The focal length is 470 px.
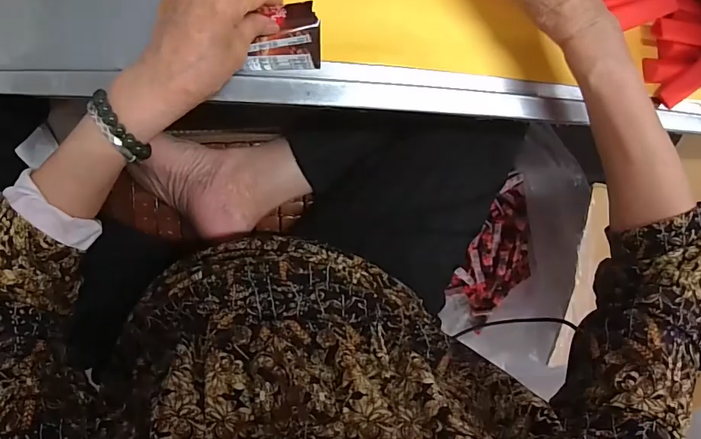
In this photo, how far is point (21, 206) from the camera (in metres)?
0.244

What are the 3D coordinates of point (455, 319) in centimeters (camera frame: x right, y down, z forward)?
(22.4, 22.2, 100.5)

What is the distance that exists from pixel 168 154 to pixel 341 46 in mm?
226

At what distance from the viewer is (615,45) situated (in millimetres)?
279

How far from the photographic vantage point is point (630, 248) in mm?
292

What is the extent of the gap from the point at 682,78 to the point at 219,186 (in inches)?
18.67

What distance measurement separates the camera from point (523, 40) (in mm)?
363

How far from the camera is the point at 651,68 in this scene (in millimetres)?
363

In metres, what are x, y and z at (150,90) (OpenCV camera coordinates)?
(-0.125, -0.074, 0.265)

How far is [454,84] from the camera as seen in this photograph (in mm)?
363

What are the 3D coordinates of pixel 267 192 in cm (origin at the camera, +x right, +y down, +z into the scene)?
(-8.7, -2.6, 48.8)

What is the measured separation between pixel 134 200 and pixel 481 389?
1.388 feet

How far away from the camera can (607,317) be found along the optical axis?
28.6 centimetres

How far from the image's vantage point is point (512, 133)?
1.512 ft

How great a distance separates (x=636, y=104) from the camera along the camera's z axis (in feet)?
0.910
